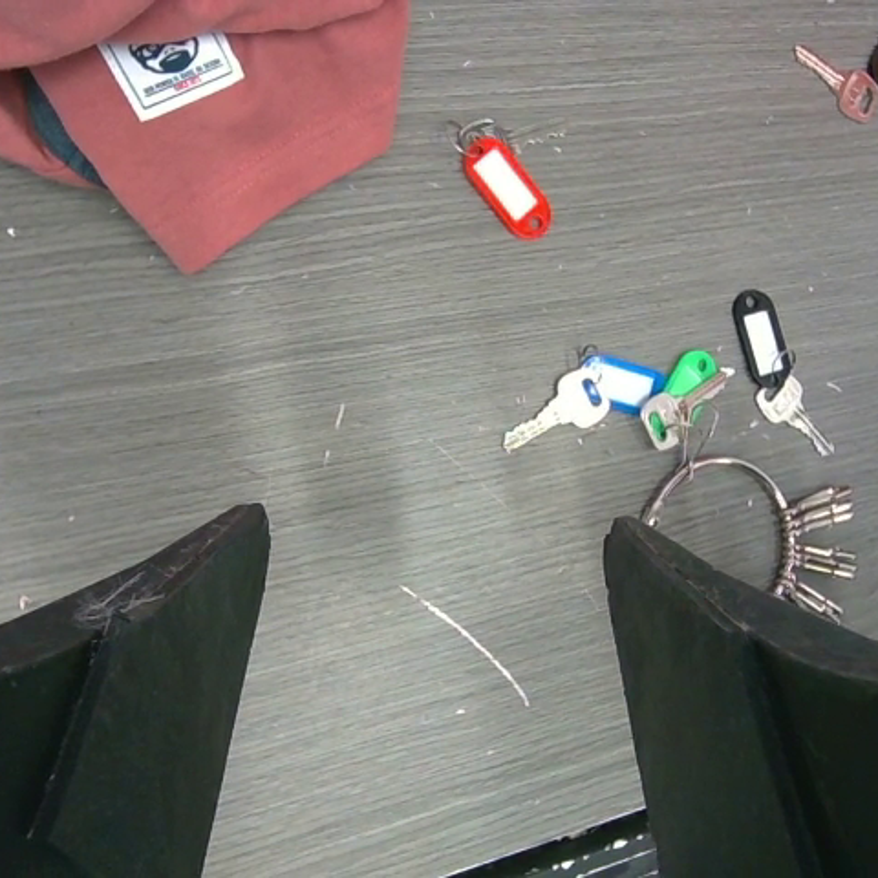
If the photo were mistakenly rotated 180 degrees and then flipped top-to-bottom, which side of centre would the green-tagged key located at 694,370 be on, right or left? Left
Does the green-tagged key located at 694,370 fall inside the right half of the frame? Yes
